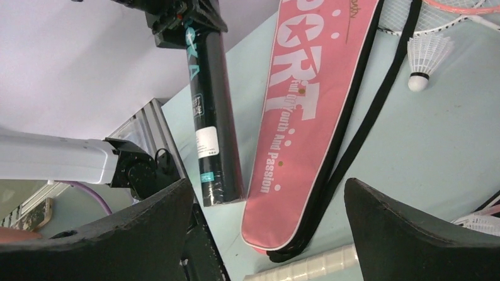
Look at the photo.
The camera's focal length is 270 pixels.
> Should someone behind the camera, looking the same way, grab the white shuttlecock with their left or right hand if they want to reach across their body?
left
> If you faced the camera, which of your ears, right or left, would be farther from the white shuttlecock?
right
